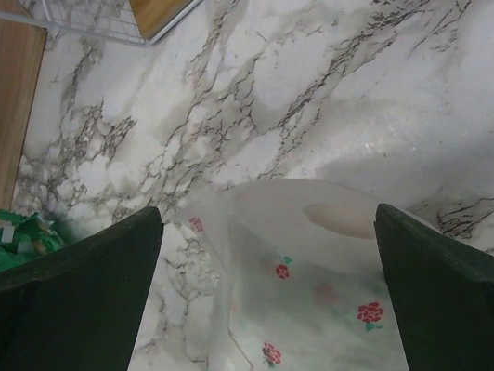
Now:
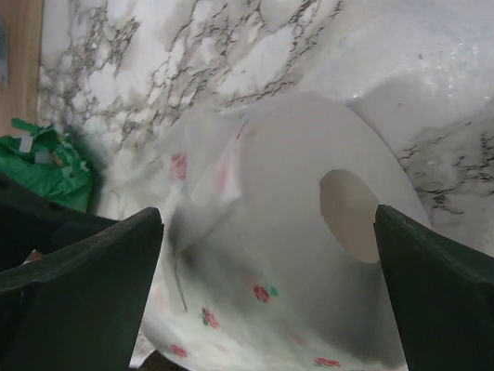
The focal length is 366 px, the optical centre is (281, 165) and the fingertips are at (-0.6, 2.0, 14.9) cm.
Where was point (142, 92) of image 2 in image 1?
[136, 181]
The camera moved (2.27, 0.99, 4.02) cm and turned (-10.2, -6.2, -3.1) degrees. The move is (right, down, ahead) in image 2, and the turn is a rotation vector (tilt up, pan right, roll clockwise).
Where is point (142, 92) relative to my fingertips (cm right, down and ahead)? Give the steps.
Match in image 1: (136, 181)
Lens distortion: small
Without the rotation = (136, 181) rotated by (10.2, 6.2, 3.1) degrees = (180, 109)
Parallax in x = 180 - 142 = 38 px
Pixels from centre = 180 - 281 = -101 px
Depth = (focal length * move right - pixels from centre * move ahead) / parallax = (366 * 2.27 - (-101) * 4.02) / 38 = (830.82 - (-406.02)) / 38 = 1236.84 / 38 = 32.5 cm
Right of the camera ~ -12.5 cm
Down from the camera ~ -6.6 cm
From the fingertips = (right, down, depth) - fingertips = (-12.5, -6.6, 32.5) - (-0.6, 2.0, 14.9) = (-11.9, -8.6, 17.6) cm
Between the fingers? no
